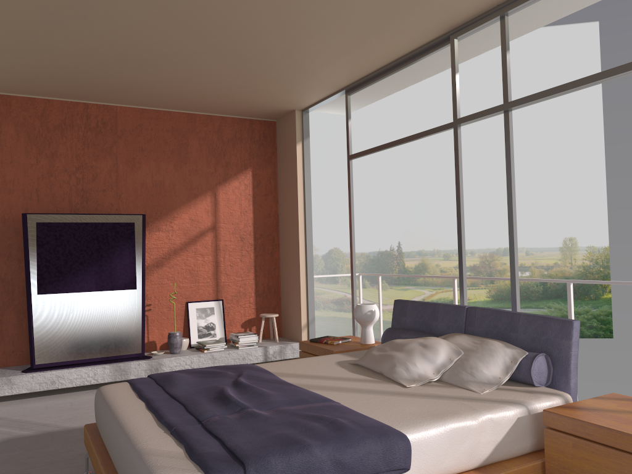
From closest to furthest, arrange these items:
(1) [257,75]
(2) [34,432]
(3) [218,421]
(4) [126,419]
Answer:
1. (3) [218,421]
2. (4) [126,419]
3. (2) [34,432]
4. (1) [257,75]

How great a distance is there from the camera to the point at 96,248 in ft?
19.0

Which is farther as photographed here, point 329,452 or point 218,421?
point 218,421

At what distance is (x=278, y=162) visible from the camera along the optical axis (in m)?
7.27

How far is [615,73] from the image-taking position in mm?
3281

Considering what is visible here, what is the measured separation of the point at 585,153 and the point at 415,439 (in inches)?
887

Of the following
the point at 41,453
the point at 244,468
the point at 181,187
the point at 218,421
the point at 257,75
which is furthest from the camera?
the point at 181,187

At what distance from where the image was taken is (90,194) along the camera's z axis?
617 cm

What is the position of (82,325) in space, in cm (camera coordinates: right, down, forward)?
(-241, 91, 565)

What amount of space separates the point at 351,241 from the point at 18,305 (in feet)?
11.8

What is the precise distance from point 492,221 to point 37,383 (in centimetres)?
2006

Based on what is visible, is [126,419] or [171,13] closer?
[126,419]

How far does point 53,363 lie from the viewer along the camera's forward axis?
5.50 m

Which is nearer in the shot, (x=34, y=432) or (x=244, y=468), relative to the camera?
(x=244, y=468)

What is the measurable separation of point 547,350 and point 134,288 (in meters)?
4.30

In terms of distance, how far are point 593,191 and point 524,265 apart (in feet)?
13.1

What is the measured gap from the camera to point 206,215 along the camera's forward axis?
6809mm

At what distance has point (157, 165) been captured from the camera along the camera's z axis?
6543 mm

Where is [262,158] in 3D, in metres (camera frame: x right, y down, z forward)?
(-0.70, -1.03, 7.21)

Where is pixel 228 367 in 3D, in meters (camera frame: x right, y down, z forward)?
(-0.60, 0.89, 3.74)

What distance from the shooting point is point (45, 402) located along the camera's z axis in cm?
528

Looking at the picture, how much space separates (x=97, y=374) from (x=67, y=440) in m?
1.51

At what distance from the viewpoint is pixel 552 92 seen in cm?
367
